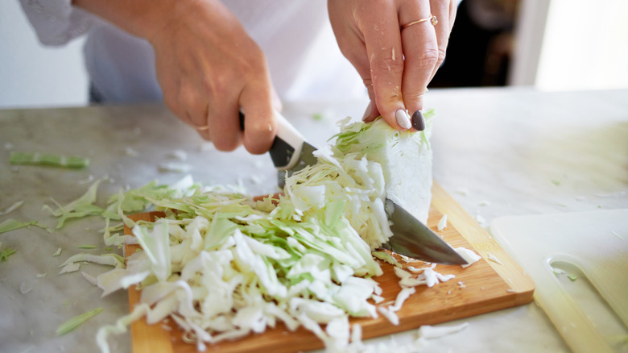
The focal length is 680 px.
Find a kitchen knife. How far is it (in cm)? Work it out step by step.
Pixel: (399, 218)
Edge pixels: (240, 114), (465, 263)
Apparent size = √((465 - 240)² + (263 - 114)²) = 270 px
Real size ≈ 23.0 cm
Distance = focal length × real size / apparent size = 680 × 23.0 / 270 = 57.9 cm
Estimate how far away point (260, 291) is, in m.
0.520
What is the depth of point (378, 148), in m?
0.595
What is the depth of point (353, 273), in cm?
55.7
